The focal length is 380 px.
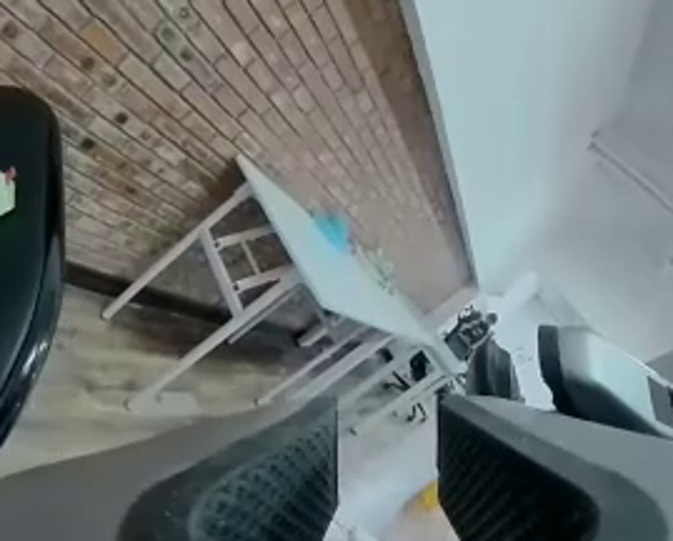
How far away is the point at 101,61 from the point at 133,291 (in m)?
0.753

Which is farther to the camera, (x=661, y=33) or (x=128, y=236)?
(x=661, y=33)

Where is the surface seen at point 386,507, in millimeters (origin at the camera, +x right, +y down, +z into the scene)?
(247, 1321, 1953)

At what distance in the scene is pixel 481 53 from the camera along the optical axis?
1.114 m

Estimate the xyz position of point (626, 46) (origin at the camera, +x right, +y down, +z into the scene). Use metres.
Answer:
(1.678, -1.274, 1.568)

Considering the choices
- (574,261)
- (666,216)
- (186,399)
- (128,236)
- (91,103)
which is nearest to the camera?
(91,103)

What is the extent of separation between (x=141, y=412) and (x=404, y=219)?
61.35 inches

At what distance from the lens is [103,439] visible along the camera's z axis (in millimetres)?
944

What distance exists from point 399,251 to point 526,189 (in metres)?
1.023

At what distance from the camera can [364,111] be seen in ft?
4.165

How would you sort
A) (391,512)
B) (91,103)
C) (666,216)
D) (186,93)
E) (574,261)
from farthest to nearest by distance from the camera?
(574,261)
(666,216)
(391,512)
(186,93)
(91,103)

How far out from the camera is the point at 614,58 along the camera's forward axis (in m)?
1.619

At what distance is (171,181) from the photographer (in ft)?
3.575

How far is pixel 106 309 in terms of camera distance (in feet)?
4.017

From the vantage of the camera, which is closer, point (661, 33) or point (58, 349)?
point (58, 349)

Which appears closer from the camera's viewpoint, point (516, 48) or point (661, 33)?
point (516, 48)

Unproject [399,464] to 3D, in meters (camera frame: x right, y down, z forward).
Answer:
(0.387, 1.296, 2.389)

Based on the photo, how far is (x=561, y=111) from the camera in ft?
5.798

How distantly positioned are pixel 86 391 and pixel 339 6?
1295 millimetres

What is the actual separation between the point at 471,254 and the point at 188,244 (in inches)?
88.39

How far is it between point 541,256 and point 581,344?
419.6cm

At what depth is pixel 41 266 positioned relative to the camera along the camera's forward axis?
0.211 m

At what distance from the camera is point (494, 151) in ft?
5.590
